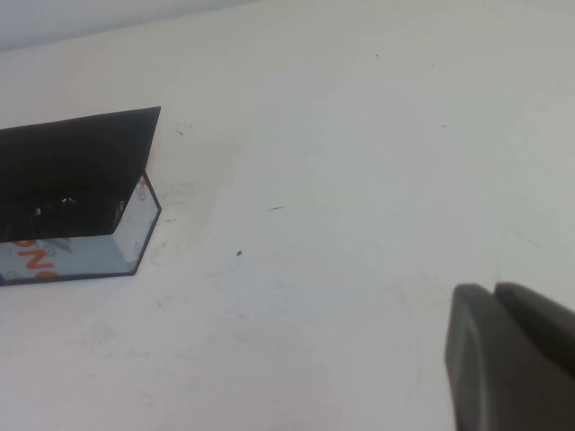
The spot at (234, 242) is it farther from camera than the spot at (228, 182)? No
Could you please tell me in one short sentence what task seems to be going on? The gripper may be about to work with something on the white surface, but the exact task isn't clear.
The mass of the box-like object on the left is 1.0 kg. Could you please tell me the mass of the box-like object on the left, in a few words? It is 1.0 kg.
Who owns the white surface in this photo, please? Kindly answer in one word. Unknown.
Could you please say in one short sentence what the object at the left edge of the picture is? It is a box-like object with a black top and a pale side bearing orange lettering.
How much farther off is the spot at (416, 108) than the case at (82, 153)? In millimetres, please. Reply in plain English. The spot at (416, 108) is 64 millimetres farther back.
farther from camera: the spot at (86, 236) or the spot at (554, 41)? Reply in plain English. The more distant is the spot at (554, 41).
